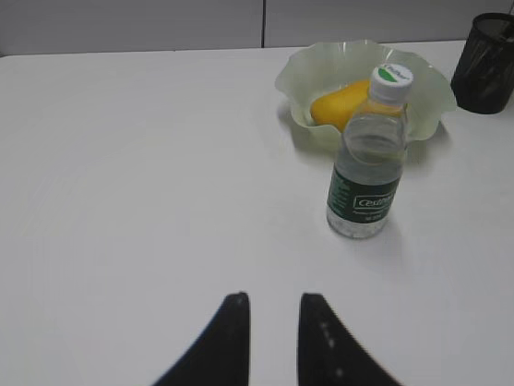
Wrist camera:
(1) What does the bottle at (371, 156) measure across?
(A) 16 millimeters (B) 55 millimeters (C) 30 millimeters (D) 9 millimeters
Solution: B
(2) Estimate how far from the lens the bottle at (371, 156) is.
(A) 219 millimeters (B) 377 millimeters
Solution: B
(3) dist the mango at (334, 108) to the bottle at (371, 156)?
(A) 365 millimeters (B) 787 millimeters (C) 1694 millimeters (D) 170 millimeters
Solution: D
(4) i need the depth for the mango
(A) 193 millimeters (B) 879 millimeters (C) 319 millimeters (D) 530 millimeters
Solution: D
